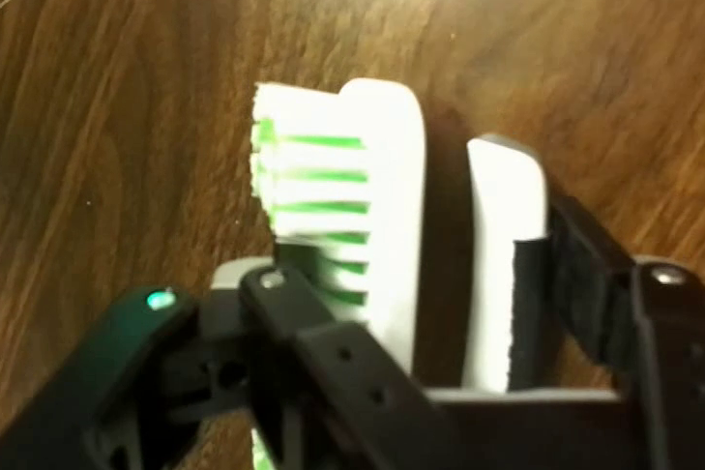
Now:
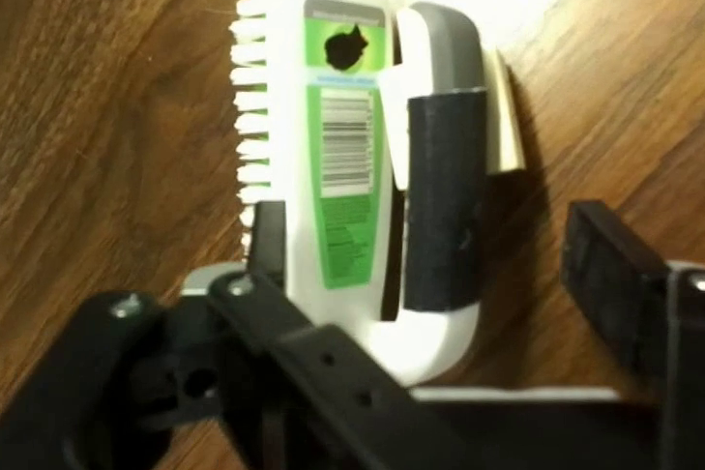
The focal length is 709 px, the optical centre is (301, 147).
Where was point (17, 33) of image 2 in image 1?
[227, 59]
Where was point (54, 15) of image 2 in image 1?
[279, 21]
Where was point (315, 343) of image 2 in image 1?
on the gripper
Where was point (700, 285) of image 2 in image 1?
on the gripper
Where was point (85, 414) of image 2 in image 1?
on the gripper
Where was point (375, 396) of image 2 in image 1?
on the gripper
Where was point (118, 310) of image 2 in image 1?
on the gripper
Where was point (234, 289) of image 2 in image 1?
on the gripper
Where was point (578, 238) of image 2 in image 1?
on the gripper
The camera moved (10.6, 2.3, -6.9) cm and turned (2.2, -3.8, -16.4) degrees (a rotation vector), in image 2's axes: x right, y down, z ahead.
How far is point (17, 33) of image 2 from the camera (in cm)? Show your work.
In image 1: (227, 59)
Lens distortion: small
Corrected for the turn = (227, 59) rotated by (-2.2, 3.8, 16.4) degrees = (298, 76)
Parallax in x = 298 - 17 = 281 px
Pixels from centre = 298 - 301 = -3 px
Depth = (focal length * move right - pixels from centre * move ahead) / parallax = (709 * 10.6 - (-3) * (-6.9)) / 281 = (7515.4 - 20.7) / 281 = 7494.7 / 281 = 26.7 cm
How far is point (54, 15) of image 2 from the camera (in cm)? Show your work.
In image 1: (279, 21)
Lens distortion: small
Corrected for the turn = (279, 21) rotated by (-2.2, 3.8, 16.4) degrees = (358, 54)
Parallax in x = 358 - 54 = 304 px
Pixels from centre = 358 - 301 = 57 px
Depth = (focal length * move right - pixels from centre * move ahead) / parallax = (709 * 10.6 - 57 * (-6.9)) / 304 = (7515.4 - (-393.3)) / 304 = 7908.7 / 304 = 26.0 cm
